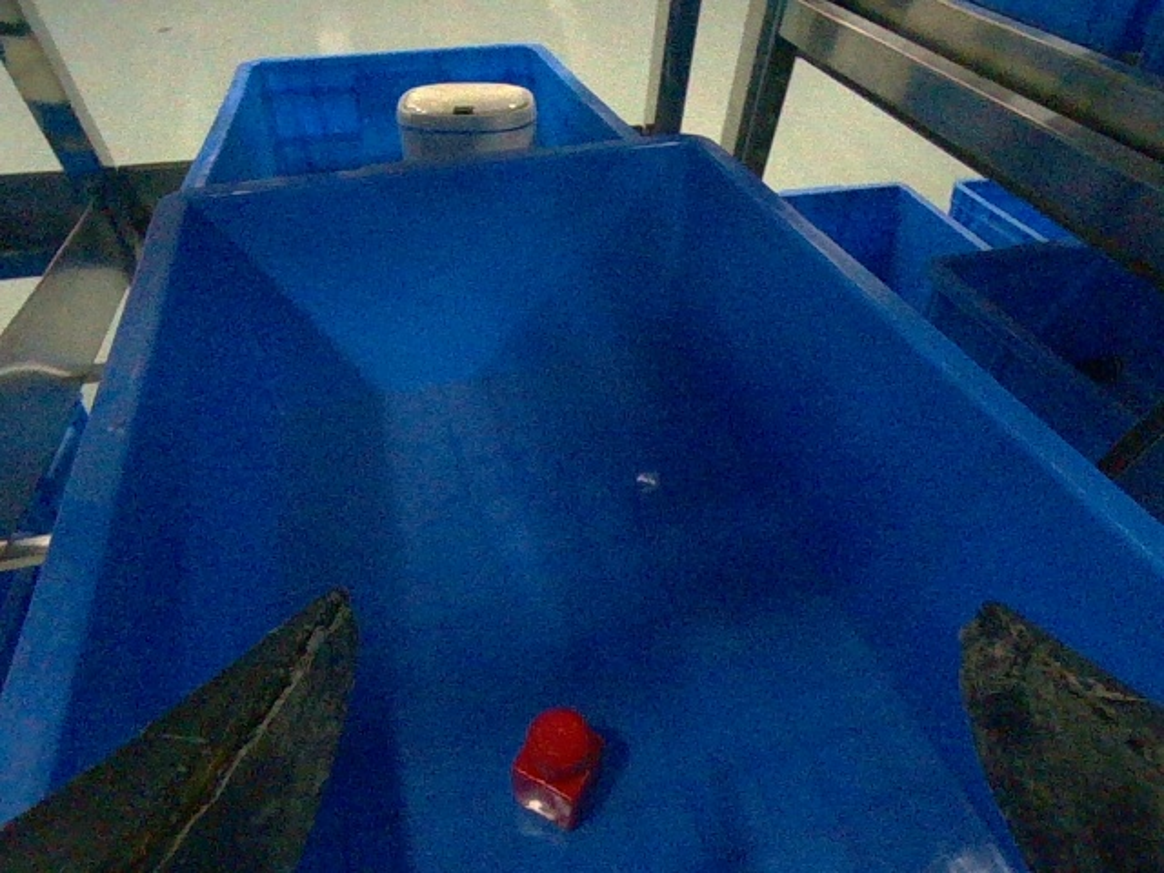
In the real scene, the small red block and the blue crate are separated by 28.6 centimeters, point to point.
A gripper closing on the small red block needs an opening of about 3.3 centimeters.
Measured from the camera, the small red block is 30.0 centimeters away.
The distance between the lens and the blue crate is 53.9 centimeters.
